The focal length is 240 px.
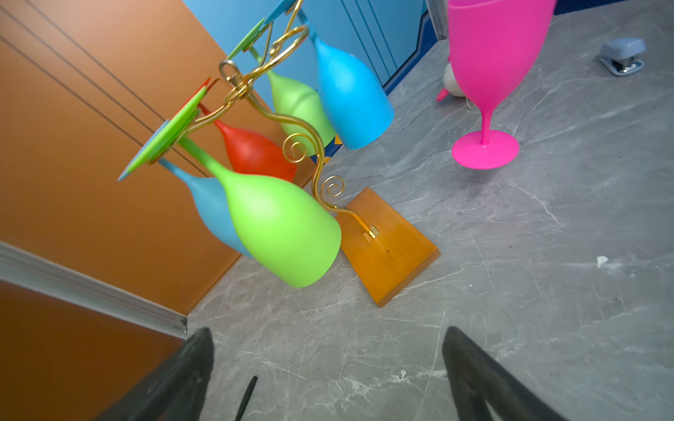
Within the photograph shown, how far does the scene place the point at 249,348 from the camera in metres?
0.477

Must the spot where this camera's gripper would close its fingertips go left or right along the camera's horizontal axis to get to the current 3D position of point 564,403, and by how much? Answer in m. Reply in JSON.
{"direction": "right", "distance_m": 0.215}

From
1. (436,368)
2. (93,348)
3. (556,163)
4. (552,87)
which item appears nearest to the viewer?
(436,368)

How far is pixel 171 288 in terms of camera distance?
0.686 metres

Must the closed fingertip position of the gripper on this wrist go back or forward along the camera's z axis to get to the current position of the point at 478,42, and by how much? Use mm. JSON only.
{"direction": "forward", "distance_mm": 118}

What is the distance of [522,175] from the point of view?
353mm

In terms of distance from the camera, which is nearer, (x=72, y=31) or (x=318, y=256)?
(x=318, y=256)

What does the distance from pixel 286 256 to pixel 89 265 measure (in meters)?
0.660

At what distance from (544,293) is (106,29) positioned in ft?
2.652

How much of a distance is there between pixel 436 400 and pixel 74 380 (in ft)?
2.073

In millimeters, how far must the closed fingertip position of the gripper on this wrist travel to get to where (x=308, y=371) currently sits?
343

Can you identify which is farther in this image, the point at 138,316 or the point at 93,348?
the point at 138,316

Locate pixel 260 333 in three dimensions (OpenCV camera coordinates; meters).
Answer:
(-0.138, 0.242, 0.482)

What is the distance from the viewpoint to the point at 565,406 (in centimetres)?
21.4

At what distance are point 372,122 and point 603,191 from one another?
0.289 m

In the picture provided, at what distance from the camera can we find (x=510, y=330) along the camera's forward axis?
0.263 metres

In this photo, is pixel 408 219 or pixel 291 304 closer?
pixel 408 219

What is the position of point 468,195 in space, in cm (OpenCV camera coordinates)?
(22.9, -1.7, 38.6)

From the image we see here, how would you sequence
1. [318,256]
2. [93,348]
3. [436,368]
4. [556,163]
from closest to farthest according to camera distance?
[318,256] < [436,368] < [556,163] < [93,348]

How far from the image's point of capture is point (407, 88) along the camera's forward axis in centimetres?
69.8

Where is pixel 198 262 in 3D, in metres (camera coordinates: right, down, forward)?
(-0.381, 0.153, 0.693)

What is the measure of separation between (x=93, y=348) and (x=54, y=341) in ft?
0.218

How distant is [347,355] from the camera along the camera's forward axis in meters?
0.354

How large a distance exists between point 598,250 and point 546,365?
132mm

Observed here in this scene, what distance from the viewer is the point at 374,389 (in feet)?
1.010

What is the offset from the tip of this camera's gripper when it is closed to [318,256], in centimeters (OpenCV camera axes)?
(-0.9, -0.6, 12.9)

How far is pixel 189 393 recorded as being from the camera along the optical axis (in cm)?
8.1
